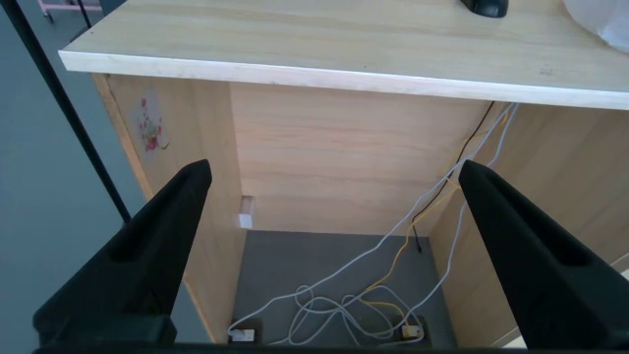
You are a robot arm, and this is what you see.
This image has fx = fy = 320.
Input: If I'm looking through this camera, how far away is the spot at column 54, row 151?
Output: 1.525 meters
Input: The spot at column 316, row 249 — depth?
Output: 1.290 meters
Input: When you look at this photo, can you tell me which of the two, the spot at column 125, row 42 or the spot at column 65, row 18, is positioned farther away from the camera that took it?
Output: The spot at column 65, row 18
